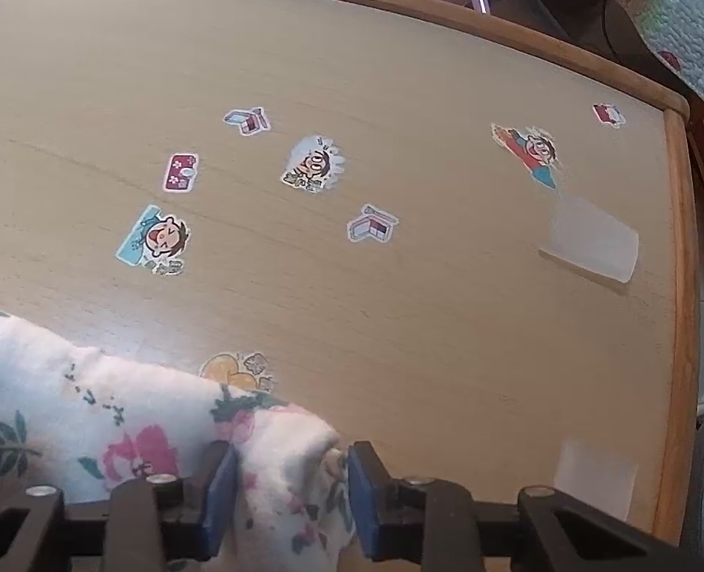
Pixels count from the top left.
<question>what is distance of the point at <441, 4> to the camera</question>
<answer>11.2 inches.</answer>
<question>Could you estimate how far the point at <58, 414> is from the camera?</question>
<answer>5.8 inches.</answer>
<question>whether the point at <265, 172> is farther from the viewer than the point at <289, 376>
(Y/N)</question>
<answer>Y.</answer>
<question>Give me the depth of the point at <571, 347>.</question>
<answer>8.5 inches.</answer>
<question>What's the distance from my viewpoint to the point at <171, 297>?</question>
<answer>8.2 inches.</answer>
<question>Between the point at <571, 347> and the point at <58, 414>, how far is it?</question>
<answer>7.7 inches.</answer>
